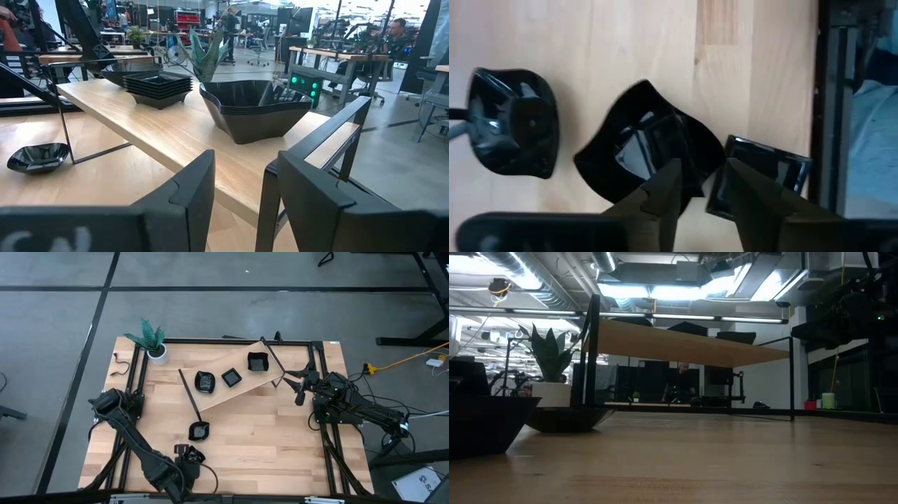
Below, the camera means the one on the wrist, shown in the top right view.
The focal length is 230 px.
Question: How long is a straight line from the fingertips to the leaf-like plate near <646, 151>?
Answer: 7.5 centimetres

